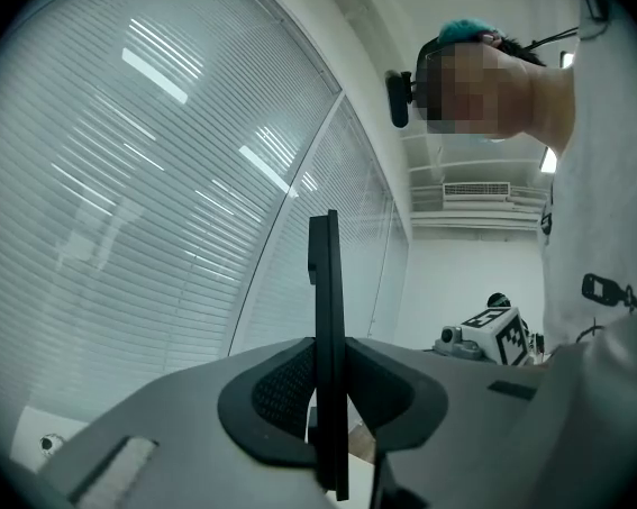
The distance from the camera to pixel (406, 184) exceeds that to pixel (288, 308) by one hundred thirty-eight centimetres.
